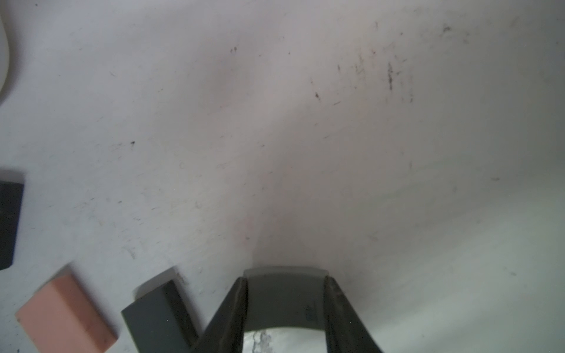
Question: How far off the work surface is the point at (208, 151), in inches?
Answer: about 0.0 inches

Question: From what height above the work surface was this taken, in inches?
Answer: about 4.3 inches

